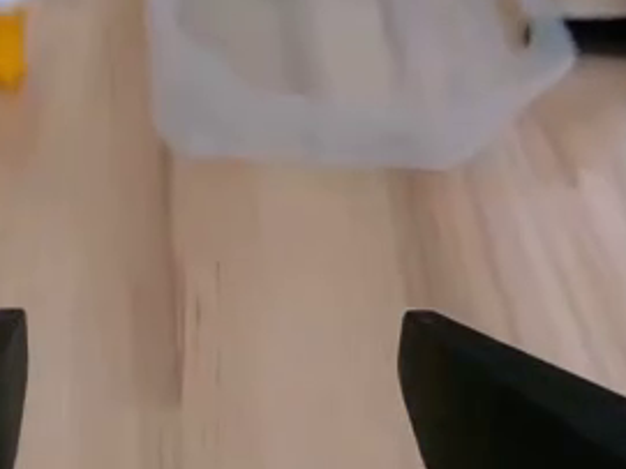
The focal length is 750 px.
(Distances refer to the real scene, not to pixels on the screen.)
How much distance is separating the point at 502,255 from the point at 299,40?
16.7cm

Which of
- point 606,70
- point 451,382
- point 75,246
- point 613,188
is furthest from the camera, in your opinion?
point 606,70

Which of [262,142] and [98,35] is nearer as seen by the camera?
[262,142]

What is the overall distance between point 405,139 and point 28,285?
20.0 centimetres

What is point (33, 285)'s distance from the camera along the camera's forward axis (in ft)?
1.024

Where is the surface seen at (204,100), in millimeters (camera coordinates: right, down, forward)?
(-50, -61, 339)

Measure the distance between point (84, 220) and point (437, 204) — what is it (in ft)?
0.610

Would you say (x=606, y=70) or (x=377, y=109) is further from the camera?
(x=606, y=70)

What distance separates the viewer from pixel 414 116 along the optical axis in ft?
1.243

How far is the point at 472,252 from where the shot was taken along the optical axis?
40.3 cm

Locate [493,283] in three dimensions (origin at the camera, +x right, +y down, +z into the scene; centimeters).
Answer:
(8.6, 2.4, 39.7)

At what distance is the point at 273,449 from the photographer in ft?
1.029

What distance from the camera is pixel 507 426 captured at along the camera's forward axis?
0.087 m

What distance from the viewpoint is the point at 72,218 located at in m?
0.336

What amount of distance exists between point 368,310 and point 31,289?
0.156 m

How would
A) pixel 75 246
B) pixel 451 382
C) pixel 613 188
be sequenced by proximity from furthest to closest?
pixel 613 188
pixel 75 246
pixel 451 382

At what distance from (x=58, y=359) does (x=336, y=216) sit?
0.158 m

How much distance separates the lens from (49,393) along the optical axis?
29.1cm

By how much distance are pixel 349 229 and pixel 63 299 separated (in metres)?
0.148

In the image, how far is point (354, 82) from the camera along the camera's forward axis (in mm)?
445

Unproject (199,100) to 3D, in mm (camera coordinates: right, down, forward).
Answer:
(-52, -62, 340)

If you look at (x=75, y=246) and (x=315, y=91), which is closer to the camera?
(x=75, y=246)

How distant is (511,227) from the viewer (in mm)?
421
